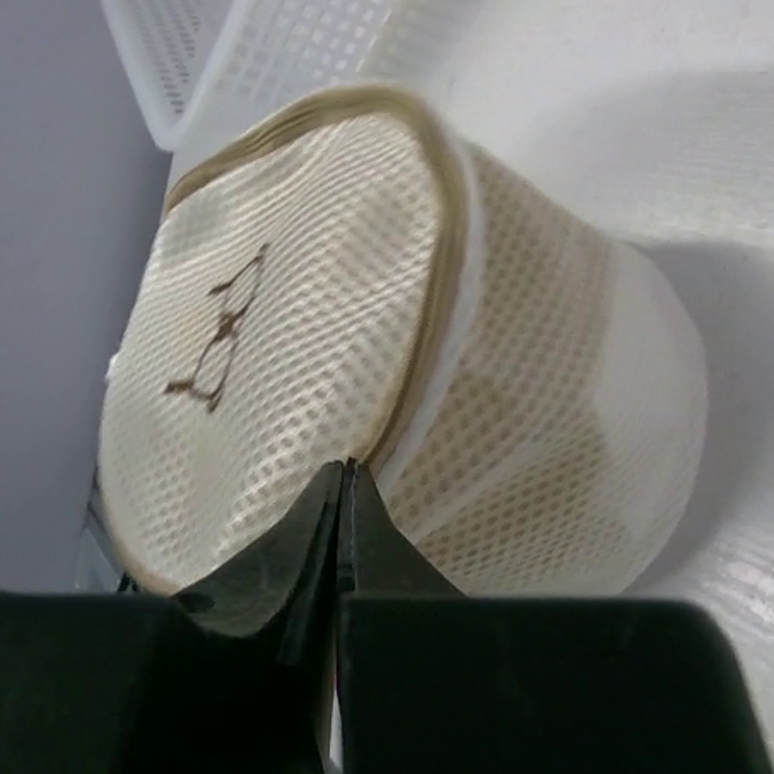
In gripper-forward terms, how far away is the laundry bag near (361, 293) from the tips?
0.044 m
How far is the laundry bag displaced sideways from the gripper fingers?
Right: 0.003 m
